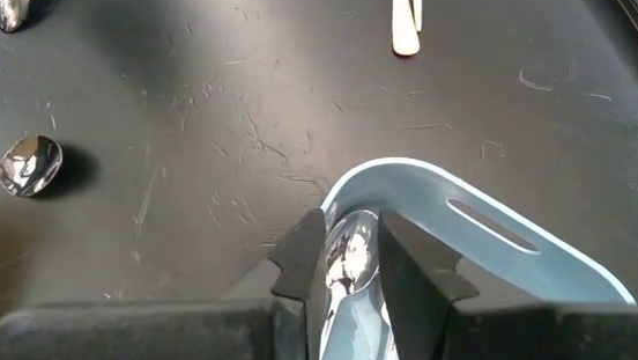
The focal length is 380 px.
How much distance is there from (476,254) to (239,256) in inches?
5.41

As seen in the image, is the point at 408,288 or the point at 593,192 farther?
the point at 593,192

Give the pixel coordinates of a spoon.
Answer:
(347,267)

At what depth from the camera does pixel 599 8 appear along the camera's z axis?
269 mm

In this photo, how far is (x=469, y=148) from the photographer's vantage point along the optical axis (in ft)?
0.817

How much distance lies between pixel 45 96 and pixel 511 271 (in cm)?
30.8

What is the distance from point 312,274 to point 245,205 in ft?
0.577

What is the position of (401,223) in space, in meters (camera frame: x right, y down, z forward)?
(0.021, 0.011, 0.095)

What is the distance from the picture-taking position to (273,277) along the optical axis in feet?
0.220

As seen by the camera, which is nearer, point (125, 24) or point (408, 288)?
point (408, 288)

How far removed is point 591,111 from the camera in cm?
25.6

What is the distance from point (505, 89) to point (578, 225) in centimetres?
9.9

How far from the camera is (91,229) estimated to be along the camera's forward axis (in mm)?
233

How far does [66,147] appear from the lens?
241 mm

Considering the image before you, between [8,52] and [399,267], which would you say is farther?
[8,52]

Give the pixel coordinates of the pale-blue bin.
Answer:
[555,267]

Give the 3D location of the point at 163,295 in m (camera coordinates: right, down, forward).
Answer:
(-0.095, 0.071, 0.228)

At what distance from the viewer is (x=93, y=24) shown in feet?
0.840

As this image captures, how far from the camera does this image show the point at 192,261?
23.2 cm
